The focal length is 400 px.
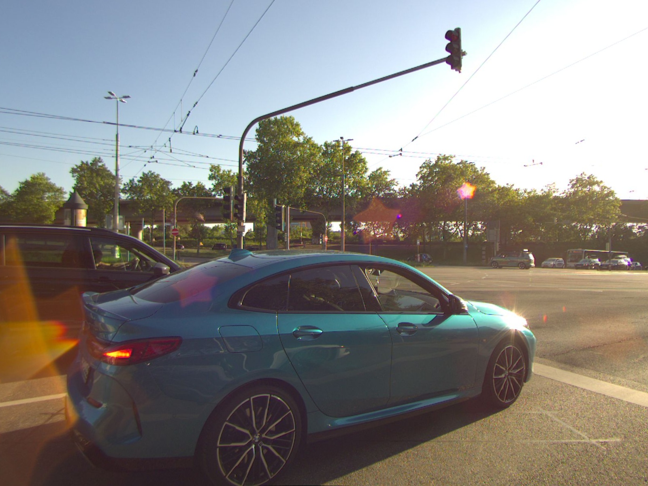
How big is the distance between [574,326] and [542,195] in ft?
238

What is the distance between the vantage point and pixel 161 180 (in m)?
75.9

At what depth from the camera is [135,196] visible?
72.2 m

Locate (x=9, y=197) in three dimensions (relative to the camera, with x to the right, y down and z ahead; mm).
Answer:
(-62553, -8774, 76772)

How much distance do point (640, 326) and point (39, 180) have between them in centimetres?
8660

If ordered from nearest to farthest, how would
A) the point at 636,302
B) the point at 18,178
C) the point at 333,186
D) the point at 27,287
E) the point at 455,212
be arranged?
the point at 27,287, the point at 636,302, the point at 333,186, the point at 455,212, the point at 18,178

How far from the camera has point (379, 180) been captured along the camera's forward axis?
76.0 metres

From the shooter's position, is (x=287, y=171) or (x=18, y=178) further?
(x=18, y=178)

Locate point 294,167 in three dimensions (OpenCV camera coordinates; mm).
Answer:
(-3362, -8228, 45475)

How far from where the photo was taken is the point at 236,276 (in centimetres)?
260

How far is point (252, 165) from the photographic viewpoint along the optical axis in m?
49.1

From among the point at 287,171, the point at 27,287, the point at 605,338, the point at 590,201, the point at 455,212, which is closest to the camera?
the point at 27,287

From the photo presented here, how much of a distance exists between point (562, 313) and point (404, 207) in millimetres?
66416

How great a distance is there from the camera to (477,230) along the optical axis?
68710 millimetres

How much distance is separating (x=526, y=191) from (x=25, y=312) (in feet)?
268

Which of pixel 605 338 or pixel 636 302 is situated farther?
pixel 636 302

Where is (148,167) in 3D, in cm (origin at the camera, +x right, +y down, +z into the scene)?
(-3276, -1356, 7328)

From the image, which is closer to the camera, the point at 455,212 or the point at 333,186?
the point at 333,186

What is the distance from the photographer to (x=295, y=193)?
57984 millimetres

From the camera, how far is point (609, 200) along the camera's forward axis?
8119 cm

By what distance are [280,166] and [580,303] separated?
39.2 metres

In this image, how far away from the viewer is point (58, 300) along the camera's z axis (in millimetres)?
4522

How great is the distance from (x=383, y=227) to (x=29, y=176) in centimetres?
6585
